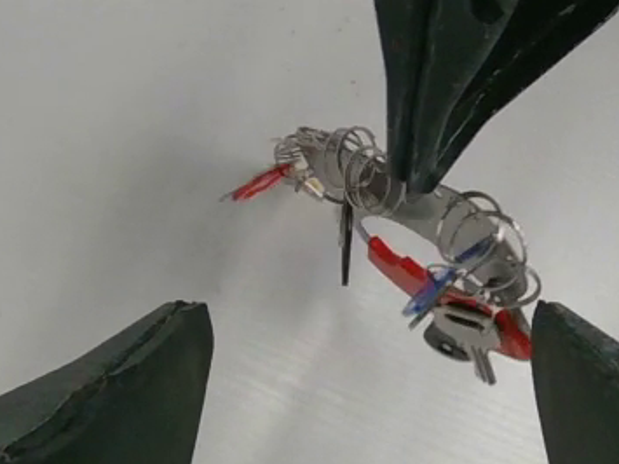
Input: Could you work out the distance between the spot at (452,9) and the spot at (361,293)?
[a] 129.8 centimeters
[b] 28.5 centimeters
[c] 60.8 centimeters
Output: [b]
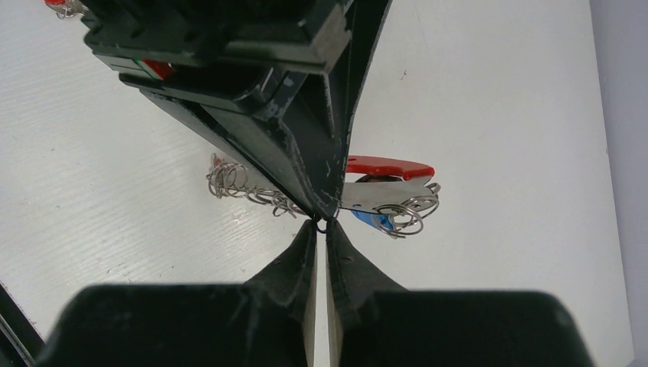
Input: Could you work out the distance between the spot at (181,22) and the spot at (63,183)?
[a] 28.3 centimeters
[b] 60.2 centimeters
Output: [a]
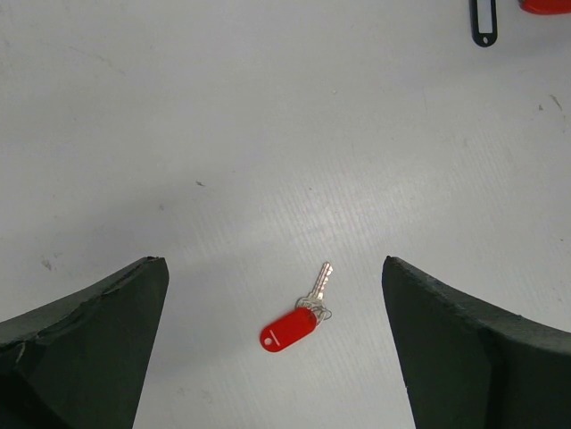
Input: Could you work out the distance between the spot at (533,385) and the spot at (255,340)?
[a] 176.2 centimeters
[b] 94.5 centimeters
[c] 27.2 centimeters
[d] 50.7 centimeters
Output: [c]
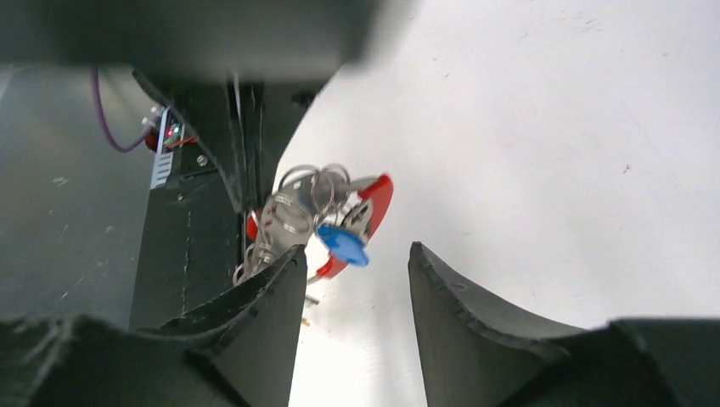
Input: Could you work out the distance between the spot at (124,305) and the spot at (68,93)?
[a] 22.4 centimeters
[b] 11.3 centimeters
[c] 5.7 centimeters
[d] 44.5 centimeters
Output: [d]
